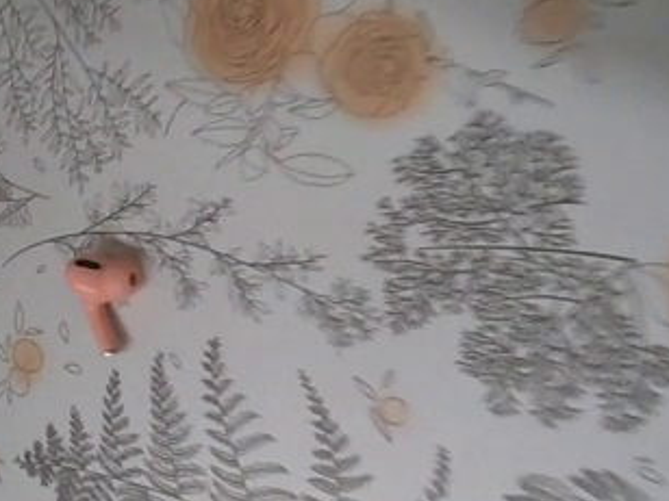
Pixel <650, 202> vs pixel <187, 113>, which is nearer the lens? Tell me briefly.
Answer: Pixel <650, 202>, it seems.
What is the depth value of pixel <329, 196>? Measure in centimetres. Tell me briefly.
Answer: Estimated at 23.5cm.
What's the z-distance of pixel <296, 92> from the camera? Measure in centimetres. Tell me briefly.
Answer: Roughly 23.8cm.
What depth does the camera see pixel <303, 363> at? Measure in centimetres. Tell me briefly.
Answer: Depth: 23.6cm.
